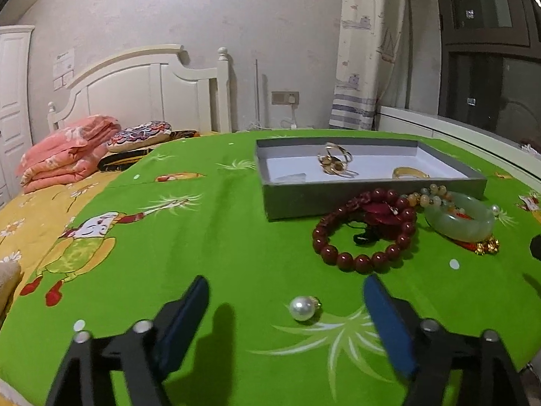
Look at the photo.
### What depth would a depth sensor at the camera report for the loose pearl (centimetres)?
Around 11.5 cm.

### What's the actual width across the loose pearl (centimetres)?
About 1.6 cm.

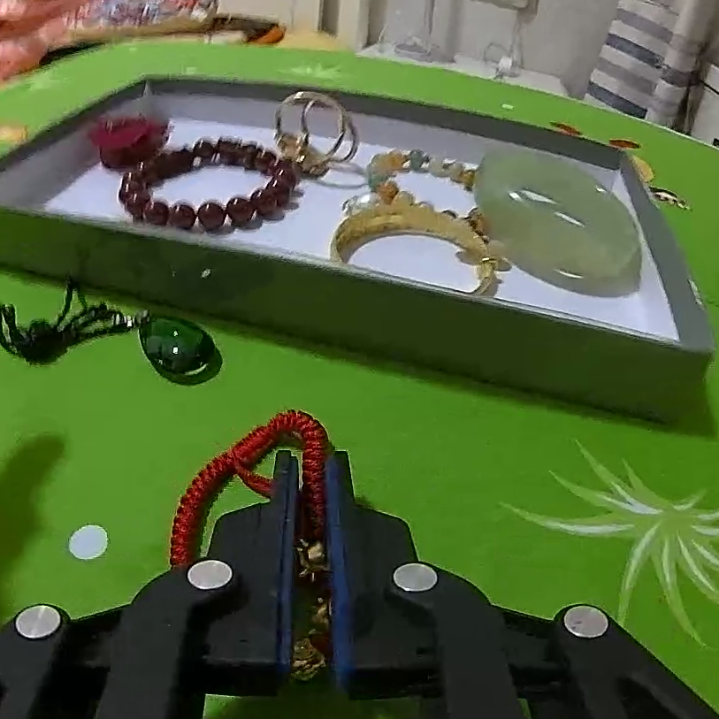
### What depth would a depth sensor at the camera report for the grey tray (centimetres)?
Around 16.1 cm.

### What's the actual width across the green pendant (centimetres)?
About 1.9 cm.

